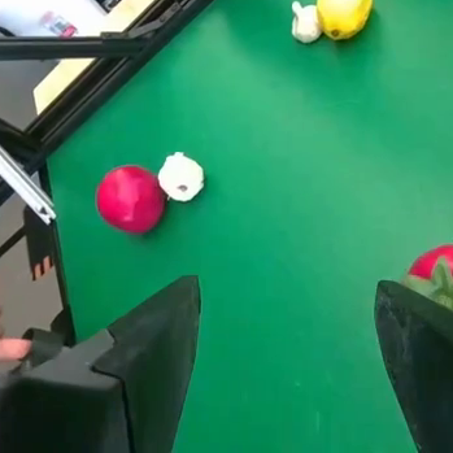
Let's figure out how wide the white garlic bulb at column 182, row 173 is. About 0.043 m.
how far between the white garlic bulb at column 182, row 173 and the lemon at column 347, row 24 About 0.204 m.
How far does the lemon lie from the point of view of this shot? About 0.378 m.
